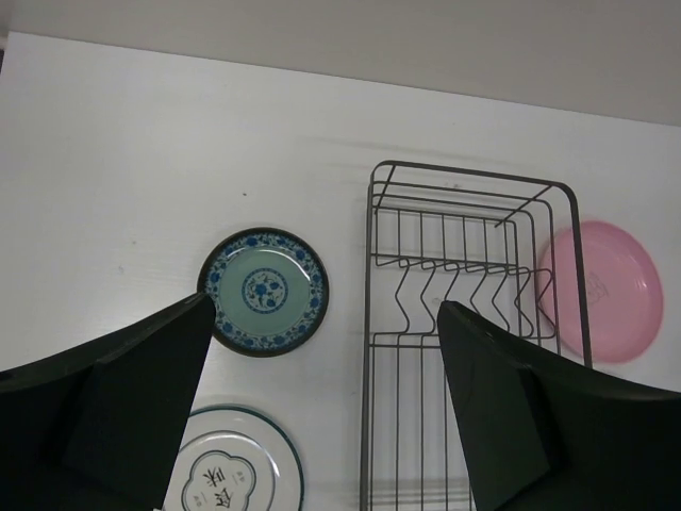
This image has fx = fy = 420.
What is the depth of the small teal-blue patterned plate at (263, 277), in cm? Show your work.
Physical size ≈ 14.9 cm
Opposite edges: (244, 231), (287, 352)
Size in pixels = √((287 - 244)² + (352 - 231)²) = 128 px
Depth = focal length × physical size / size in pixels = 420 × 14.9 / 128 = 48.9 cm
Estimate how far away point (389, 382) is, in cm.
50.6
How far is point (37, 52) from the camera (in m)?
0.494
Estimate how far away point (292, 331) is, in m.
0.489
